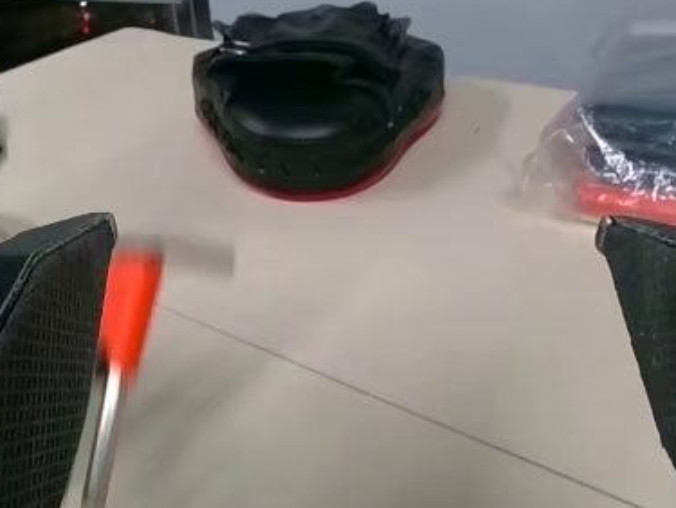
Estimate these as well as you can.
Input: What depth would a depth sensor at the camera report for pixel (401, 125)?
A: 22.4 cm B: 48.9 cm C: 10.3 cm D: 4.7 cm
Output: B
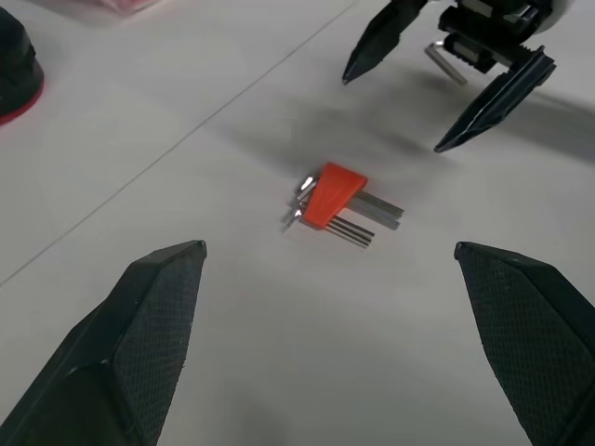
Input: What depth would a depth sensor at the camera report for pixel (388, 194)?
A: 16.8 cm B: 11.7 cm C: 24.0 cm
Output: C
